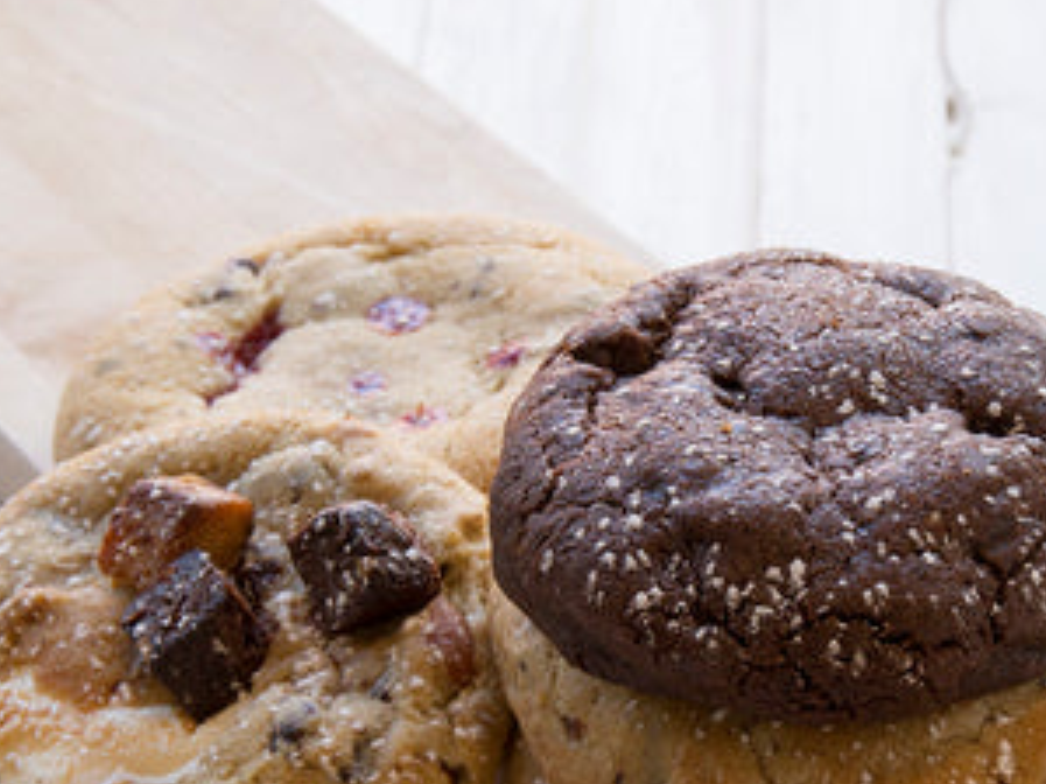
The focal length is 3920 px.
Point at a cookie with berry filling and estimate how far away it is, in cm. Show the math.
Position in the image: (355, 334)
Edge pixels: (68, 383), (634, 278)
Size in the image = sqrt((634 - 68)^2 + (383 - 278)^2) = 576 px
Real size ≈ 9.1 cm
Distance from the camera = focal length * real size / size in the image = 3920 * 9.1 / 576 = 61.9 cm
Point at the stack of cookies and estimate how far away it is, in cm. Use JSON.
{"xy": [841, 638], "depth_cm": 48.5}
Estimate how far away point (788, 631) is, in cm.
48.6
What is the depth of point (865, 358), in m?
0.51
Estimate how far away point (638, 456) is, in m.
0.50
